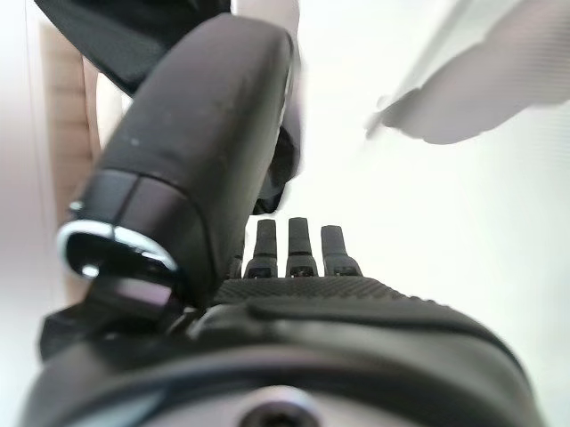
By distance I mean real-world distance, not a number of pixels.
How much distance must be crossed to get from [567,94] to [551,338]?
0.195 metres

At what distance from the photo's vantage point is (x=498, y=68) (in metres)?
0.212

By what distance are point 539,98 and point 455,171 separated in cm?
7.8

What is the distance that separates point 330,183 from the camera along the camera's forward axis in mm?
289

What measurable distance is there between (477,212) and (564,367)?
0.488 ft

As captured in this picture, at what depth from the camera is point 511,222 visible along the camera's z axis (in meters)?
0.216

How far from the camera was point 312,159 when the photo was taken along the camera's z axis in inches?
11.41

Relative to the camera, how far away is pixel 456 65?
0.224 metres

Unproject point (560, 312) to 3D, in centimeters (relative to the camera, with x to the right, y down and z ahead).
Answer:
(24.0, 8.2, 21.2)

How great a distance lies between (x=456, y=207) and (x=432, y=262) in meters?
0.052

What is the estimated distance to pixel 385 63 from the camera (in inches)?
9.64

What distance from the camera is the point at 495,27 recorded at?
210mm

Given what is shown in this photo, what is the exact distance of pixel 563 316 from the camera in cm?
21.2

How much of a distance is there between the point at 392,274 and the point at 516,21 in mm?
228

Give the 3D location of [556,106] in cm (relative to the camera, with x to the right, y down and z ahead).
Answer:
(22.6, -8.1, 20.3)

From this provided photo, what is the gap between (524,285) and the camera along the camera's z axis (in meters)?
0.216

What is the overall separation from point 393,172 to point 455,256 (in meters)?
0.090

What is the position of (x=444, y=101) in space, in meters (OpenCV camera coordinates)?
(0.154, -0.093, 0.229)
